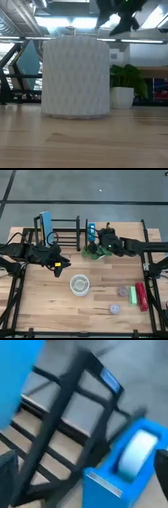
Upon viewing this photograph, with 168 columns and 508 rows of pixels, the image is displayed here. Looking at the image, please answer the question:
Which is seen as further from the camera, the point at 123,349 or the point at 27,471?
the point at 123,349

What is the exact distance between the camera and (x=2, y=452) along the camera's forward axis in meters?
0.450

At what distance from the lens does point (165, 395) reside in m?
2.236

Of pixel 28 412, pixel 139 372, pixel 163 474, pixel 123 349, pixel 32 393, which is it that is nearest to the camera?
pixel 163 474

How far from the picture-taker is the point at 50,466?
0.422m

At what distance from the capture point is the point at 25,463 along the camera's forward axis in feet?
0.767

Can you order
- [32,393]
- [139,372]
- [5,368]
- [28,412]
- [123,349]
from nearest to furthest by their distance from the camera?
[5,368] → [28,412] → [32,393] → [139,372] → [123,349]

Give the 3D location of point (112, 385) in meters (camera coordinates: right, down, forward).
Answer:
(0.040, -0.056, 0.302)

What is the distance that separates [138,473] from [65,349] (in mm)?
2978

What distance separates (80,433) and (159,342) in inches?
127.40

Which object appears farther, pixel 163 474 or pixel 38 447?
pixel 38 447

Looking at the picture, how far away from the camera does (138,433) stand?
0.230 m

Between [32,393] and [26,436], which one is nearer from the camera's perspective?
[26,436]

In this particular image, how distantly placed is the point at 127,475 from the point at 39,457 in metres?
0.101

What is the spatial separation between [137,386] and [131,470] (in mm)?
2260

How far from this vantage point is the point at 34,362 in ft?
1.466

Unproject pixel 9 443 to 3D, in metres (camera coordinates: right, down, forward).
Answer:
(-0.150, 0.038, 0.399)

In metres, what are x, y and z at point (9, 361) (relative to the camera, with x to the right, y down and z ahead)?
(-0.147, -0.123, 0.396)

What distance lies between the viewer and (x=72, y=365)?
225 millimetres

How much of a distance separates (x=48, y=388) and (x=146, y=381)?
1.131 metres

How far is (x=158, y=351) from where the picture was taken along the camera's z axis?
9.842ft

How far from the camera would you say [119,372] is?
2552mm

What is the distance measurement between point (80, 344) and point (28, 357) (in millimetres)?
2866
